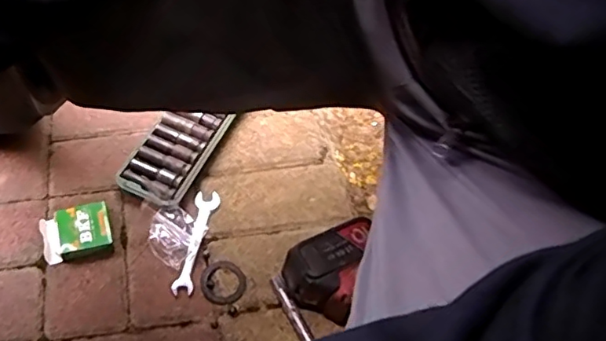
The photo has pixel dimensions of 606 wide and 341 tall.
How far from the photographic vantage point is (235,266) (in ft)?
2.251

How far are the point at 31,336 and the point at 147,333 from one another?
0.134 m

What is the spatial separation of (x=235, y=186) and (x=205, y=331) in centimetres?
20.5

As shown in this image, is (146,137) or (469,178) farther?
(146,137)

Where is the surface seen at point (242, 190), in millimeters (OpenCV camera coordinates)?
(-83, 27, 755)

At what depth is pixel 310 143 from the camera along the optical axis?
0.820 m

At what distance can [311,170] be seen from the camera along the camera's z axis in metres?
0.794

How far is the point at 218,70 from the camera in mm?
471

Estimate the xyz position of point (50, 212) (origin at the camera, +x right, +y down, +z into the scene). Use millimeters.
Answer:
(-332, 57, 689)

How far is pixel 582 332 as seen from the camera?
0.197 meters

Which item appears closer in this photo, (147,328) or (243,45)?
(243,45)

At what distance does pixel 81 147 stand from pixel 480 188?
1.879ft

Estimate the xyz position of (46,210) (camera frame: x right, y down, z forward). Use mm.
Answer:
(-339, 54, 690)

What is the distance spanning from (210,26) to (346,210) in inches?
15.55

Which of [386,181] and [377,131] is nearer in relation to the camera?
[386,181]

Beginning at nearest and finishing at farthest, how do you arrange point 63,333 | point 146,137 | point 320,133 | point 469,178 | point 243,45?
point 469,178, point 243,45, point 63,333, point 146,137, point 320,133

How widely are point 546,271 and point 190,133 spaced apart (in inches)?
23.68

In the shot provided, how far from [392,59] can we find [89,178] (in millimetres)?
487

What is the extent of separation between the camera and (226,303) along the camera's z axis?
0.658 metres

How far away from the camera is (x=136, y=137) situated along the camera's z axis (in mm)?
775

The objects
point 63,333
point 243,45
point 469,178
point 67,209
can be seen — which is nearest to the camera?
point 469,178

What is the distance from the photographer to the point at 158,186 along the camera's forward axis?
70.9 cm

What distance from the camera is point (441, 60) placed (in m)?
0.365
